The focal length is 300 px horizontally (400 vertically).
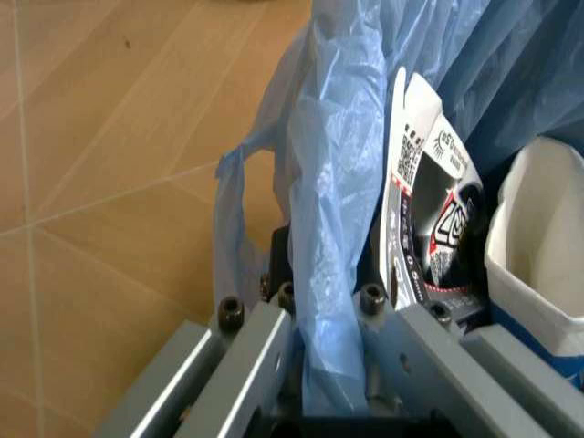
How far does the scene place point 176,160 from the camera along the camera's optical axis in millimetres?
540

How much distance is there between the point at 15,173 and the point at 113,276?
217 mm

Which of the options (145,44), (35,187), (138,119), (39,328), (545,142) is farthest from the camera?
(145,44)

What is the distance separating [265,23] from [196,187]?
0.397 m

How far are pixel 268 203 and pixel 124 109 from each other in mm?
310

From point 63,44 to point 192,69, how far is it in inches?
9.94

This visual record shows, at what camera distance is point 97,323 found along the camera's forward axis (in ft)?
1.373

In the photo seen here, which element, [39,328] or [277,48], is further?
[277,48]

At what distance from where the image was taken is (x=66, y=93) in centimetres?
55.0

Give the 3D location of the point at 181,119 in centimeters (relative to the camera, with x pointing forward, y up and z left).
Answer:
(57.5, 14.6, 21.0)

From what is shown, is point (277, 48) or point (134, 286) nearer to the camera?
point (134, 286)

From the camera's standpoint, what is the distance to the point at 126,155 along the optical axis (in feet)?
1.723

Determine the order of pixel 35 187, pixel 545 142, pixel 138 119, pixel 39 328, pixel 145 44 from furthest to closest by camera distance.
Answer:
pixel 145 44
pixel 138 119
pixel 35 187
pixel 39 328
pixel 545 142

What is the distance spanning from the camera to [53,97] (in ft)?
1.781

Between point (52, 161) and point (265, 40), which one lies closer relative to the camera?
point (52, 161)

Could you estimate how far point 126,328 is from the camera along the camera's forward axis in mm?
422

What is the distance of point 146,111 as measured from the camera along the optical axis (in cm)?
56.8

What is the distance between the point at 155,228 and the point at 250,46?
39.5 cm

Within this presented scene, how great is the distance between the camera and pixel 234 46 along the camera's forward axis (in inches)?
26.72

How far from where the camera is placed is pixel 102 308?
0.427m

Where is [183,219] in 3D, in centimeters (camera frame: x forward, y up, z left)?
(49.9, 0.0, 17.8)

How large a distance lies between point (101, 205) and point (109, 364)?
0.194m

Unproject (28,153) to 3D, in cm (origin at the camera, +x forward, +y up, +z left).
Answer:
(49.3, 8.2, 43.7)
